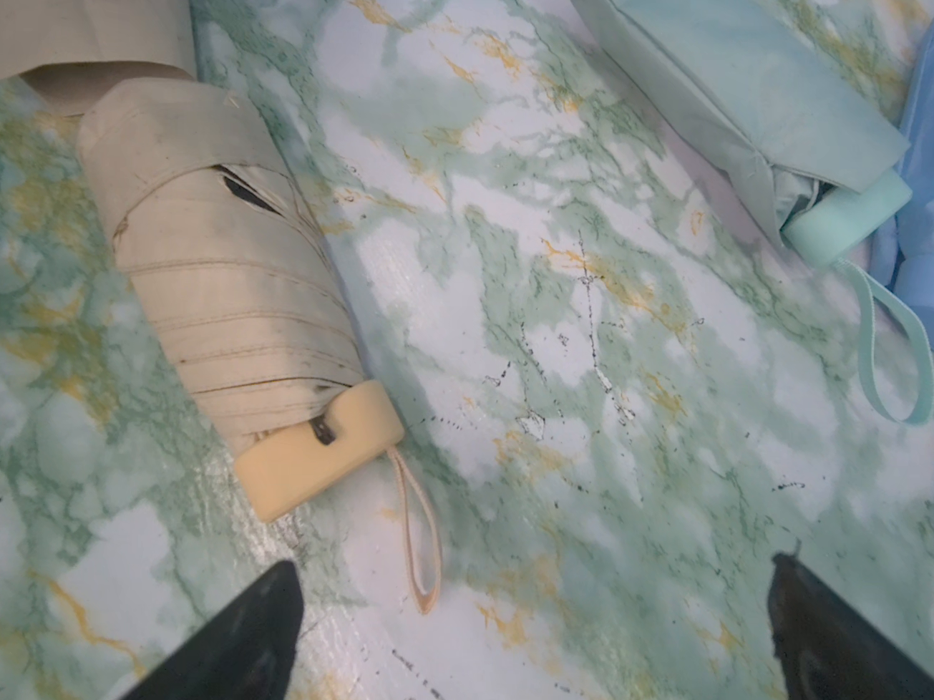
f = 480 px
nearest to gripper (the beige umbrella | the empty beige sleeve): The beige umbrella.
